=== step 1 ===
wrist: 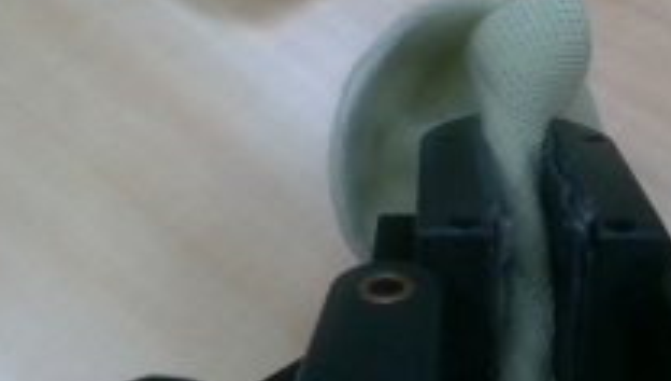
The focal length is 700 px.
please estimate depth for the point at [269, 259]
16.2 cm

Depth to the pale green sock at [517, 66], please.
10.4 cm

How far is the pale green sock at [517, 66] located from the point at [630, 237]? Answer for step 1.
3.9 cm

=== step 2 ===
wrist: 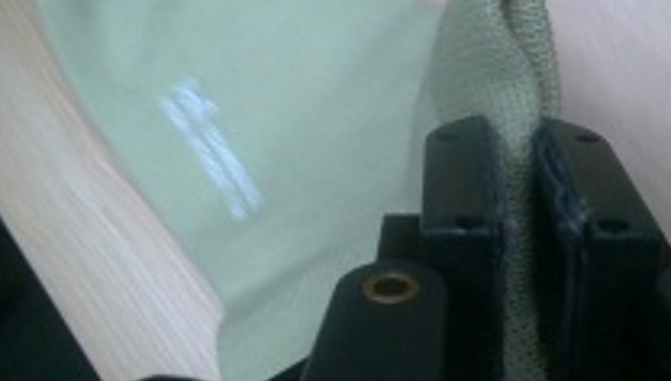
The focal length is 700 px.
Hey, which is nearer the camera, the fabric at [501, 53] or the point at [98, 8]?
The fabric at [501, 53]

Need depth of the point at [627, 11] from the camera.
15.1 cm

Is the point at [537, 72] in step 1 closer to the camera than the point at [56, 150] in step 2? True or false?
True

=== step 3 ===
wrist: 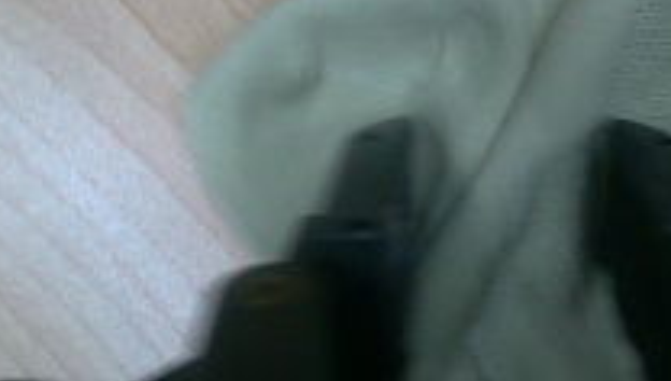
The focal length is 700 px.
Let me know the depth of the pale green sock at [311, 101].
9.6 cm

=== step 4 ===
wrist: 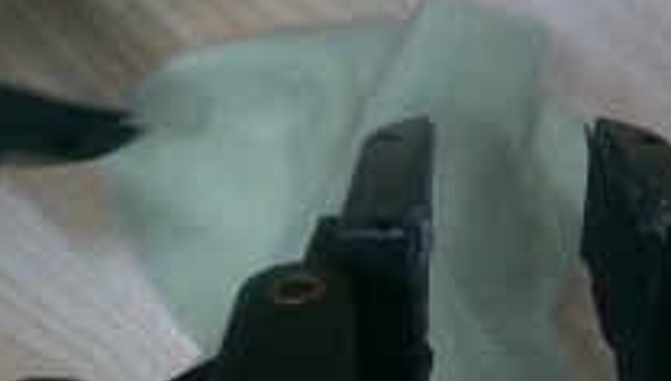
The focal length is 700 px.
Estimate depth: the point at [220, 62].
13.7 cm

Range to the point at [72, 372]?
14.7 cm

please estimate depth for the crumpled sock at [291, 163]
12.8 cm

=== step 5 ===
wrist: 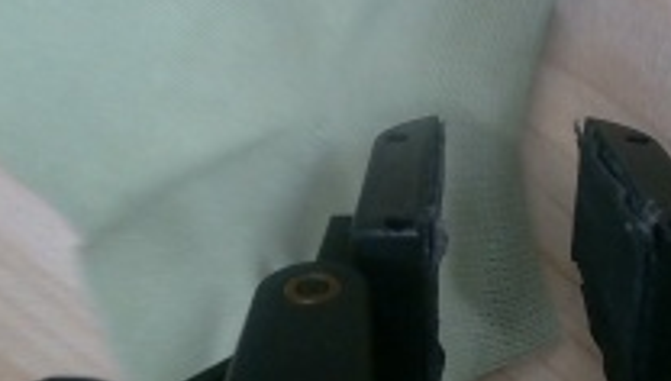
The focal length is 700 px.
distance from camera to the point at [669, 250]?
6.8 cm

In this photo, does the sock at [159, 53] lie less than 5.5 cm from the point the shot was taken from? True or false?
False

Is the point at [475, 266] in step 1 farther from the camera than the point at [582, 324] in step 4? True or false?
False

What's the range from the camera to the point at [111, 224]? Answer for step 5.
13.7 cm

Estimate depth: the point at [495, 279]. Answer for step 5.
10.2 cm

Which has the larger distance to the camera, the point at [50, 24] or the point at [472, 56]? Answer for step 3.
The point at [50, 24]

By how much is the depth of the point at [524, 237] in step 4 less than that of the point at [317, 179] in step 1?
6.3 cm

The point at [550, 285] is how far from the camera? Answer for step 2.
8.6 cm

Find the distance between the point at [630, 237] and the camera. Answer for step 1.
7.3 cm

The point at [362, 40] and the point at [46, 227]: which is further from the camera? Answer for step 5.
The point at [46, 227]

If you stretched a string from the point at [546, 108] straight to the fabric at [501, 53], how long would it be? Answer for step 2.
1.2 cm

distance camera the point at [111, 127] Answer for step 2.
17.8 cm

